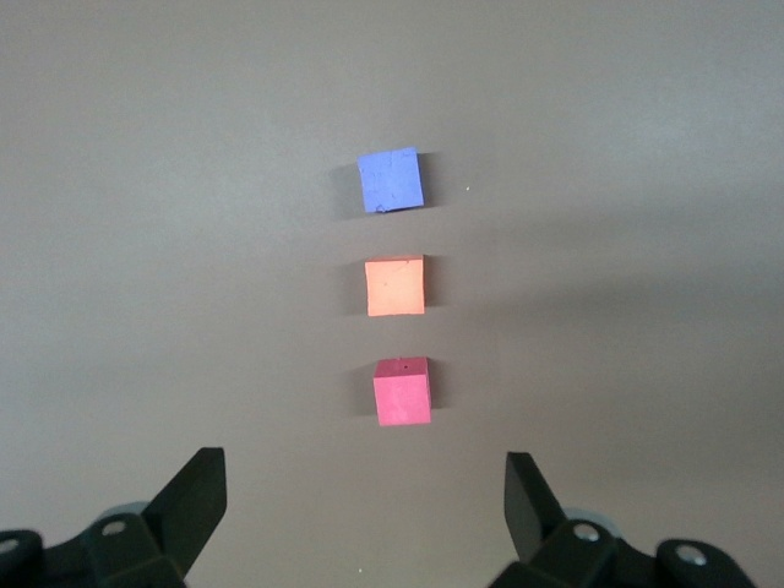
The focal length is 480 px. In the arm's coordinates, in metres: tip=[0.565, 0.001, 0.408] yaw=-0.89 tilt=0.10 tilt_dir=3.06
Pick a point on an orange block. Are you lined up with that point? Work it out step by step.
Orange block: at (396, 286)
Going straight down, the gripper lands at: (409, 303)
Offset right in the image ≈ -0.014 m
Offset up in the image ≈ 0.019 m
Image right, in the arm's axes = (cos(yaw), sin(yaw)) = (cos(-0.89), sin(-0.89)) = (0.629, -0.777)
Image up, in the arm's axes = (-sin(yaw), cos(yaw)) = (0.777, 0.629)
Move = offset right × image right + offset up × image up = -0.014 × (0.629, -0.777) + 0.019 × (0.777, 0.629) = (0.006, 0.023) m
Goal = tip + move = (0.565, 0.001) + (0.006, 0.023) = (0.571, 0.024) m
Distance to move = √(0.006² + 0.023²) = 0.024 m
Lined up (within 0.02 m)? 0.024 ≥ 0.02, so no
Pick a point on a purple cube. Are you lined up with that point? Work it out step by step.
Purple cube: at (392, 180)
Going straight down, the gripper lands at: (409, 303)
Offset right in the image ≈ -0.015 m
Offset up in the image ≈ 0.129 m
Image right, in the arm's axes = (cos(yaw), sin(yaw)) = (cos(-0.89), sin(-0.89)) = (0.629, -0.777)
Image up, in the arm's axes = (-sin(yaw), cos(yaw)) = (0.777, 0.629)
Move = offset right × image right + offset up × image up = -0.015 × (0.629, -0.777) + 0.129 × (0.777, 0.629) = (0.091, 0.093) m
Goal = tip + move = (0.565, 0.001) + (0.091, 0.093) = (0.656, 0.094) m
Distance to move = √(0.091² + 0.093²) = 0.130 m
Lined up (within 0.02 m)? 0.130 ≥ 0.02, so no
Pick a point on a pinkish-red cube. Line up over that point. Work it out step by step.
Pinkish-red cube: at (403, 391)
Going straight down, the gripper lands at: (409, 303)
Offset right in the image ≈ -0.009 m
Offset up in the image ≈ -0.101 m
Image right, in the arm's axes = (cos(yaw), sin(yaw)) = (cos(-0.89), sin(-0.89)) = (0.629, -0.777)
Image up, in the arm's axes = (-sin(yaw), cos(yaw)) = (0.777, 0.629)
Move = offset right × image right + offset up × image up = -0.009 × (0.629, -0.777) + (-0.101) × (0.777, 0.629) = (-0.084, -0.057) m
Goal = tip + move = (0.565, 0.001) + (-0.084, -0.057) = (0.481, -0.056) m
Distance to move = √((-0.084)² + (-0.057)²) = 0.102 m
Lined up before moving (within 0.02 m)? 0.102 ≥ 0.02, so no
